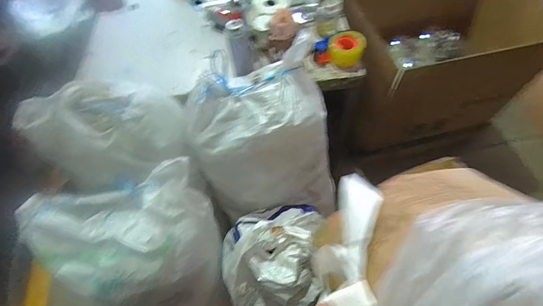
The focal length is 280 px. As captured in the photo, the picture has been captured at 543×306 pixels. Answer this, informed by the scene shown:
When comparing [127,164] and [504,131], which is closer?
[127,164]

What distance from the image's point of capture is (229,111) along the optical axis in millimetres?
762

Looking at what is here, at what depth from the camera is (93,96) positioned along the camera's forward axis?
30.41 inches

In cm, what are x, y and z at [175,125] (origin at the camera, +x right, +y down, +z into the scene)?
(-26.3, -7.6, 76.4)

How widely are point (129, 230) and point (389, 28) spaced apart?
138.6 cm

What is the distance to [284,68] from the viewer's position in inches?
30.18

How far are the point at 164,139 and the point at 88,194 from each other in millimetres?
231

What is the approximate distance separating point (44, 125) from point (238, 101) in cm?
49.1

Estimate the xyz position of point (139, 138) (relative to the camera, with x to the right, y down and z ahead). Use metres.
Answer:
(-0.344, -0.037, 0.727)

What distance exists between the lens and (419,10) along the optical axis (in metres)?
1.299

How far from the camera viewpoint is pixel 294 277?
0.733 meters

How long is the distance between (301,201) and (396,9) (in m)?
1.030

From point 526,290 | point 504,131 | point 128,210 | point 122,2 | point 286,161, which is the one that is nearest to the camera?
point 526,290

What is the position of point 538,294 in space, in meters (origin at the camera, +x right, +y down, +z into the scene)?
(0.211, 0.112, 0.220)

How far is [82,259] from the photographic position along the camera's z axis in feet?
2.151

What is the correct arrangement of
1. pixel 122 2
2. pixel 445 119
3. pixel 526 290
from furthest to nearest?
pixel 445 119, pixel 122 2, pixel 526 290

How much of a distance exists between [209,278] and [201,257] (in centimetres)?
8.7

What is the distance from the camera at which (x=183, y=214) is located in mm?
695

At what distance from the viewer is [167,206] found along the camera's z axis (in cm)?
67.1

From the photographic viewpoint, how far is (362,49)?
0.890 meters

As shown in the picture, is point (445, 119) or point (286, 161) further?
point (445, 119)

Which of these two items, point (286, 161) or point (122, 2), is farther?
point (122, 2)

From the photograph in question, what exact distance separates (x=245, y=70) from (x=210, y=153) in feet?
0.955
